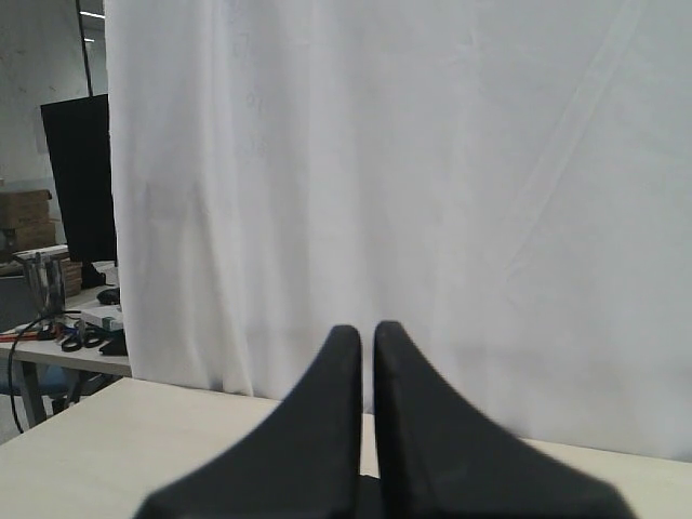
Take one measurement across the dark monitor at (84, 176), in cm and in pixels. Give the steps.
Real size ≈ 41.8 cm
Edges: (73, 100), (98, 260)
Size in pixels = √((98 - 73)² + (260 - 100)²) = 162 px
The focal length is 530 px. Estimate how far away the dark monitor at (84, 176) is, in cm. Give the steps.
Depth = focal length × real size / size in pixels = 530 × 41.8 / 162 = 136.8 cm
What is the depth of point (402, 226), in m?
0.781
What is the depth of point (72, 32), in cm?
472.6
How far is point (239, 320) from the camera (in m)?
0.922
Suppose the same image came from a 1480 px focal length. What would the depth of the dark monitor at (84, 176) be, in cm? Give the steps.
Depth = focal length × real size / size in pixels = 1480 × 41.8 / 162 = 381.9 cm
